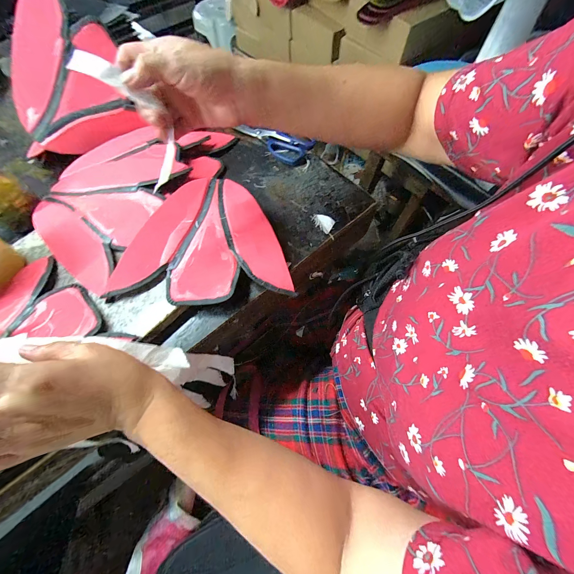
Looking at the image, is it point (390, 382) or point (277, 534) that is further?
point (390, 382)

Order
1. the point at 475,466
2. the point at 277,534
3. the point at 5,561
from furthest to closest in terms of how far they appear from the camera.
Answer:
the point at 5,561 → the point at 277,534 → the point at 475,466

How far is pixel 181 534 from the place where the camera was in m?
0.373

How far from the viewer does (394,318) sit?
0.961ft

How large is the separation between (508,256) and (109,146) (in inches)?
22.99

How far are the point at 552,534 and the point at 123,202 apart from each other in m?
0.509

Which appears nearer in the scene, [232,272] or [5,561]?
[232,272]

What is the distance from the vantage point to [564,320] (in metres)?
0.135

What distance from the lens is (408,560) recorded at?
15.3 cm

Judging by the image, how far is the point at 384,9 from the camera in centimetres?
56.2

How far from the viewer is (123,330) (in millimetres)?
308

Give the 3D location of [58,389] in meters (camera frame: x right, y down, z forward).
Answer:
(-0.167, 0.075, 0.180)

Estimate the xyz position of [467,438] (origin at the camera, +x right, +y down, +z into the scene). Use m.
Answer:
(0.124, 0.104, 0.169)

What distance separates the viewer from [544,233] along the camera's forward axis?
16.4 centimetres

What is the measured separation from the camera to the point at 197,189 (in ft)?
1.257

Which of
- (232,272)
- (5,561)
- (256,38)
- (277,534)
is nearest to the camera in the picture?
(277,534)

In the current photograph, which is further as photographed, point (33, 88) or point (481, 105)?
point (33, 88)

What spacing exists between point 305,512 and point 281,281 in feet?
0.750

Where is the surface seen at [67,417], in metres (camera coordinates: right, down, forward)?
(-0.165, 0.098, 0.185)

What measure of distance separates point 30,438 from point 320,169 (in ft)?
1.526

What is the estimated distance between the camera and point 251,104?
256 millimetres

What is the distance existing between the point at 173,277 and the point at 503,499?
0.359m

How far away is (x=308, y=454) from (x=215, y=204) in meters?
0.418
